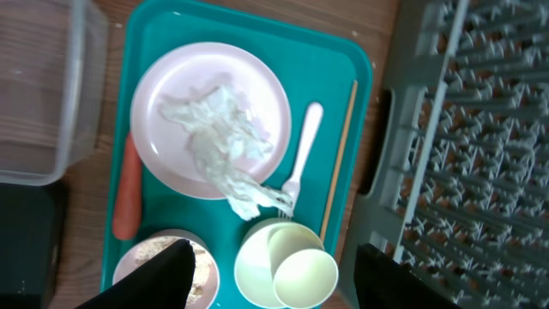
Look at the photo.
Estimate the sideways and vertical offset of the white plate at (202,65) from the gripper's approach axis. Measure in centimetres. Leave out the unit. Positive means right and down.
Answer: (-8.5, -2.4)
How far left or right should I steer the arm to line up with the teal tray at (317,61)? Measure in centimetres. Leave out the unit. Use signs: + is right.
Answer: 5.5
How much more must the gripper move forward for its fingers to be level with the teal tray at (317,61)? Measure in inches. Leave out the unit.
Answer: 12.3
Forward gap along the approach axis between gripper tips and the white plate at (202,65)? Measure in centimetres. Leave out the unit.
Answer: 26.5
